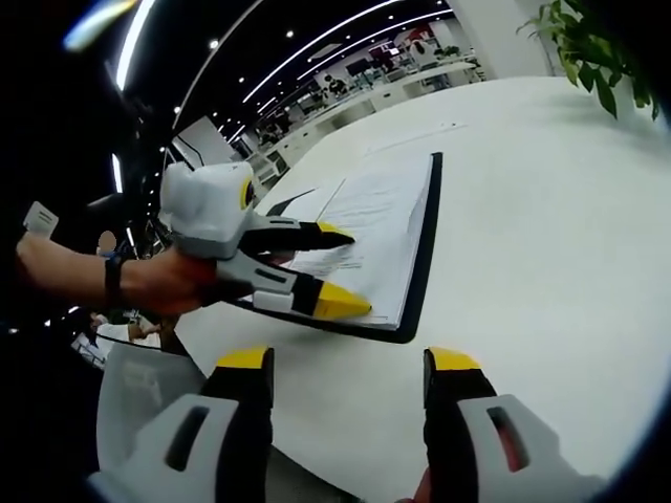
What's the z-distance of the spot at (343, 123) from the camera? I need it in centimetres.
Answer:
about 291.6 centimetres
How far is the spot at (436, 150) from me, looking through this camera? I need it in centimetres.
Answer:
about 34.2 centimetres
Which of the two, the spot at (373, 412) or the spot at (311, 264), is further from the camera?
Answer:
the spot at (311, 264)
